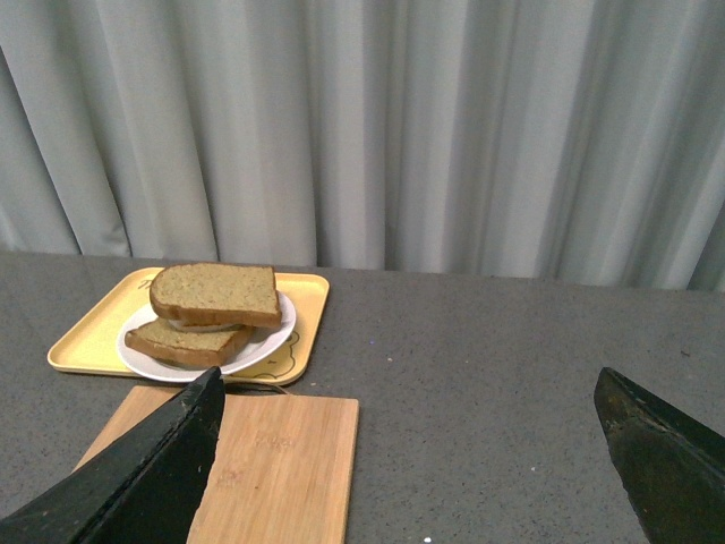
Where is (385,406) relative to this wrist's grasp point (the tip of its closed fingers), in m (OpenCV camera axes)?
(0.016, 0.111, 0.368)

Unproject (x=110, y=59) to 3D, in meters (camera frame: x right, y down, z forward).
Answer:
(-0.323, -0.279, 0.572)

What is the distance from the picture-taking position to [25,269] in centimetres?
72.6

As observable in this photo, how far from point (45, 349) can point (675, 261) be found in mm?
879

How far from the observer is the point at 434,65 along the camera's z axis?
0.587m

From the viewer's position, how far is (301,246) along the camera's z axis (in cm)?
71.8

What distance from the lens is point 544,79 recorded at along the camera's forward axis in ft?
1.886

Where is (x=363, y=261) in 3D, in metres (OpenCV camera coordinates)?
(0.000, -0.026, 0.723)

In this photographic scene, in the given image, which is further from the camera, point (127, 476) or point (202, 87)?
point (202, 87)

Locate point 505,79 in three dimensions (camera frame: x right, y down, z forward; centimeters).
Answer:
(19.2, -26.7, 60.5)

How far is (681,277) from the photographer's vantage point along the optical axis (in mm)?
679

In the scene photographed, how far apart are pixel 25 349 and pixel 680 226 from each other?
90.4cm

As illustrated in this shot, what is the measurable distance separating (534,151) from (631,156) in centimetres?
12.8

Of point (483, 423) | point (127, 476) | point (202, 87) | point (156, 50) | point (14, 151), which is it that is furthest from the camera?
point (14, 151)

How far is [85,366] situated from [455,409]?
1.393ft

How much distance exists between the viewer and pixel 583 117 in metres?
0.609

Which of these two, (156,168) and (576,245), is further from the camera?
(576,245)

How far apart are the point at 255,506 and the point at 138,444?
32.2 cm

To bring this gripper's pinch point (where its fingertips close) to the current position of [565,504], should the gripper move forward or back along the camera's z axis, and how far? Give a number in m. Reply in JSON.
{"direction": "forward", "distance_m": 0.273}

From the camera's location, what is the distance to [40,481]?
39.5cm

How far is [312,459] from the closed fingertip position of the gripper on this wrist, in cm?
33.0

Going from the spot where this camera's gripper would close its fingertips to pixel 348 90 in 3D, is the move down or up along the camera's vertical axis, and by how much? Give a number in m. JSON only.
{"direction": "up", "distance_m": 0.270}

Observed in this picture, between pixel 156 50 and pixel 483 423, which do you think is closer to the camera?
pixel 483 423

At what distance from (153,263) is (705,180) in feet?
2.710

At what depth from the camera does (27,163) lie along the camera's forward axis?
0.673 m

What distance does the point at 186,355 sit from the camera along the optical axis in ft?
1.557

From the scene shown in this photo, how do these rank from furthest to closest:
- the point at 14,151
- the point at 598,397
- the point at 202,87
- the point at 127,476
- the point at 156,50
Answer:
1. the point at 14,151
2. the point at 202,87
3. the point at 156,50
4. the point at 598,397
5. the point at 127,476
